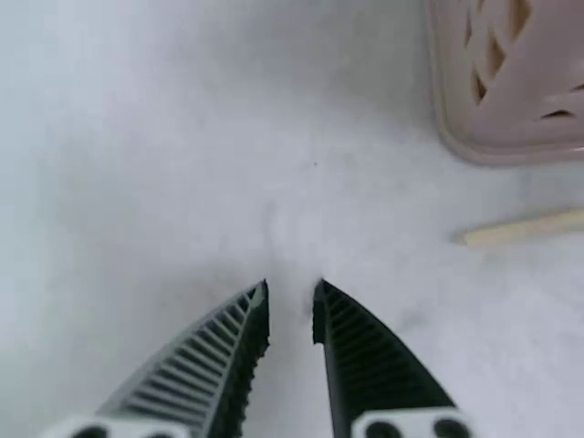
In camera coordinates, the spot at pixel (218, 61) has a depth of 17 cm.
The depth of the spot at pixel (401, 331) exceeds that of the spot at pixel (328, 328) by 4 cm.
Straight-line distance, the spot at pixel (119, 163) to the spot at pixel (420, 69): 13 cm.
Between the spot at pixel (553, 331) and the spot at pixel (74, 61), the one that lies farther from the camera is the spot at pixel (74, 61).
